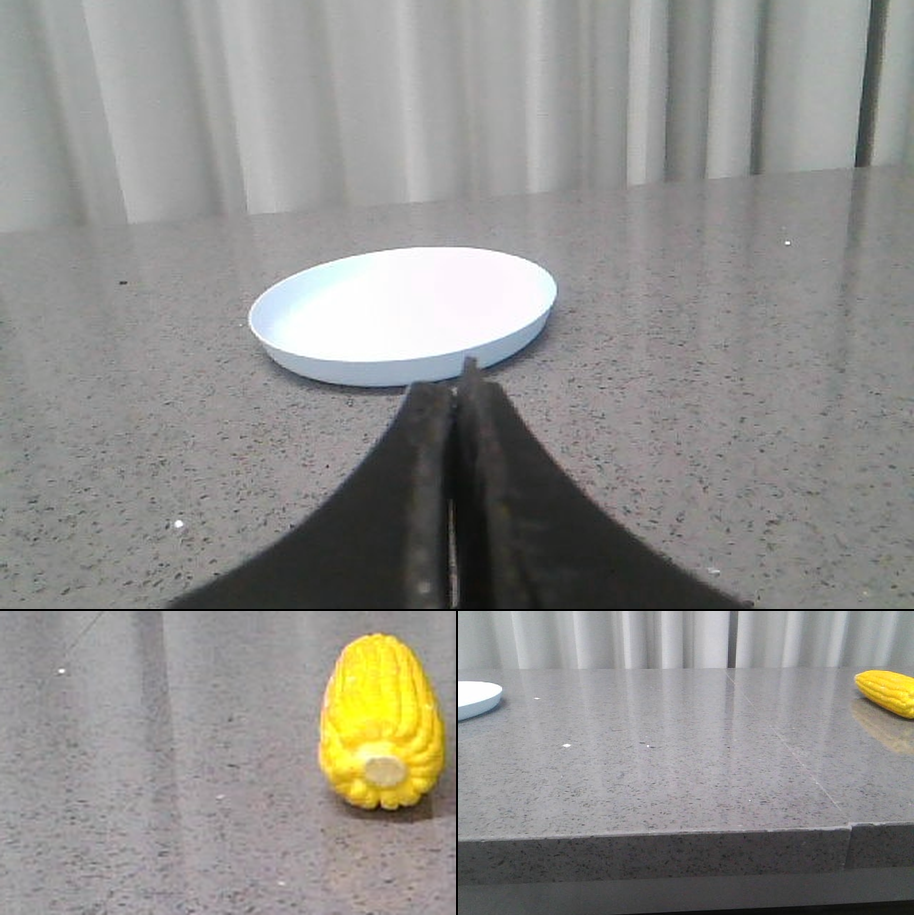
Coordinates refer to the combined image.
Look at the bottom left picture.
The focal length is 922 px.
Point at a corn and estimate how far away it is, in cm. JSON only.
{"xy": [381, 724], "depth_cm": 36.0}
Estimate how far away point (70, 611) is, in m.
0.708
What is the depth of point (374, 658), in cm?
43.0
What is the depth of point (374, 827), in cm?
36.7
